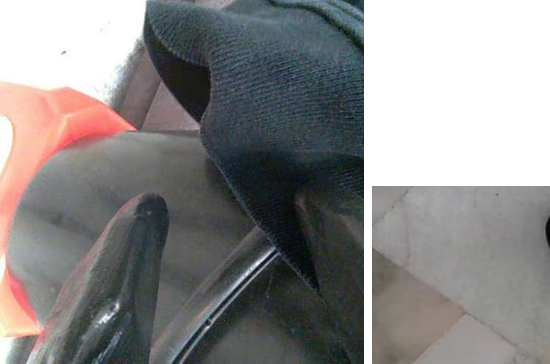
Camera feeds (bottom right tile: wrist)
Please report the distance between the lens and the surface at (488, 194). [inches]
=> 23.9in or so.
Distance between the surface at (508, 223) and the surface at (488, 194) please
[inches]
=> Estimated: 2.3in.
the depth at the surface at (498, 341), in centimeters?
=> It's roughly 65.4cm from the lens.
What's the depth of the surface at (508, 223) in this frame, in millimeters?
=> Estimated at 611mm.
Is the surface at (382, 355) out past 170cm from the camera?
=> nope
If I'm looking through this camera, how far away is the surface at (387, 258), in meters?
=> About 0.664m.
